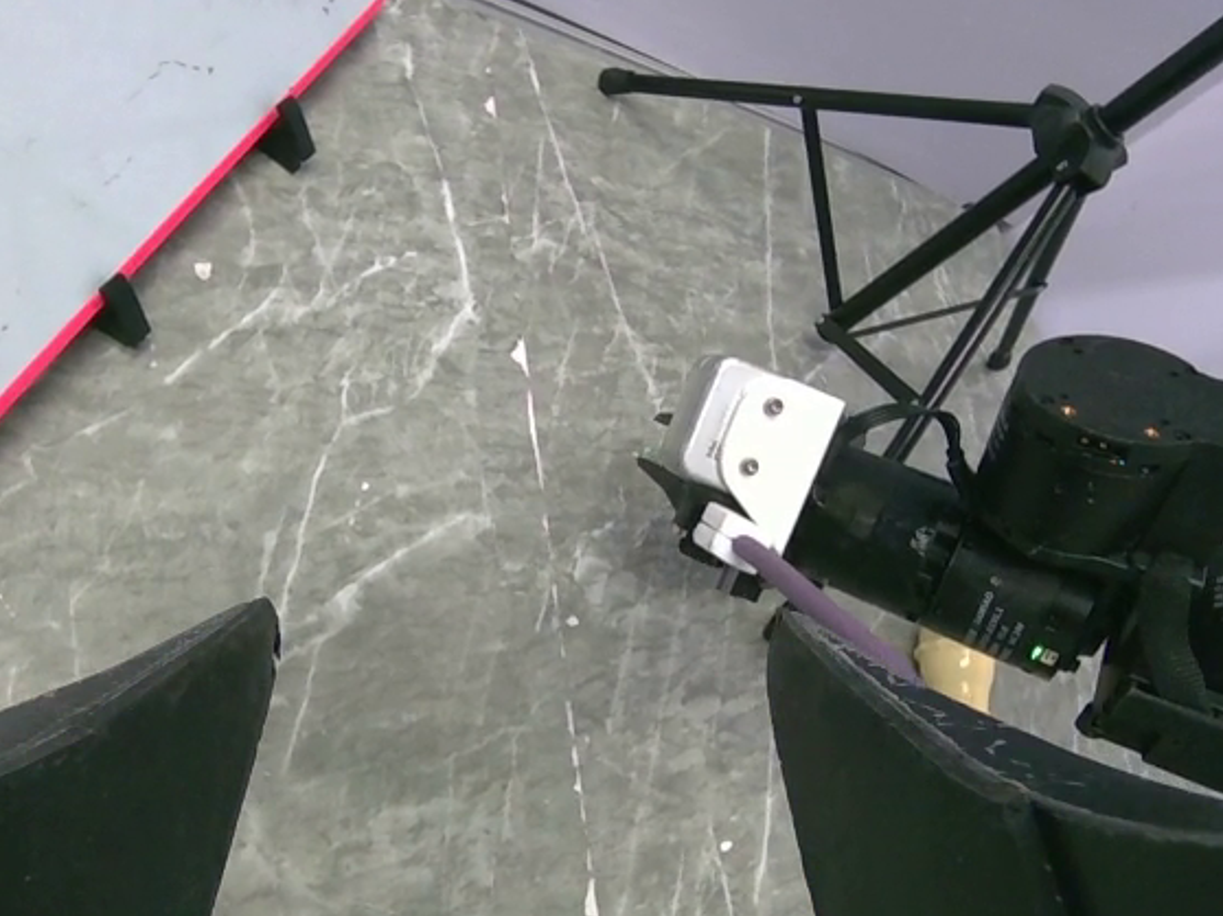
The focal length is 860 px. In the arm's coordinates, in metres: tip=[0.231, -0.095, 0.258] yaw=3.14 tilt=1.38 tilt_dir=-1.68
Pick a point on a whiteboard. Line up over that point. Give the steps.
Whiteboard: at (42, 134)
Going straight down, the gripper lands at: (235, 810)
Gap right in the picture: about -0.130 m
Gap up in the picture: about 0.234 m
Picture right, in the arm's axes = (cos(yaw), sin(yaw)) = (cos(3.14), sin(3.14)) = (-1.000, 0.002)
Picture up, in the arm's axes = (-sin(yaw), cos(yaw)) = (-0.002, -1.000)
Move = gap right * picture right + gap up * picture up = -0.130 * (-1.000, 0.002) + 0.234 * (-0.002, -1.000) = (0.130, -0.234) m
Goal = tip + move = (0.231, -0.095) + (0.130, -0.234) = (0.361, -0.329) m
Length of the move = sqrt(0.130^2 + (-0.234)^2) = 0.268 m
Already lined up (within 0.02 m)? 0.268 >= 0.02, so no
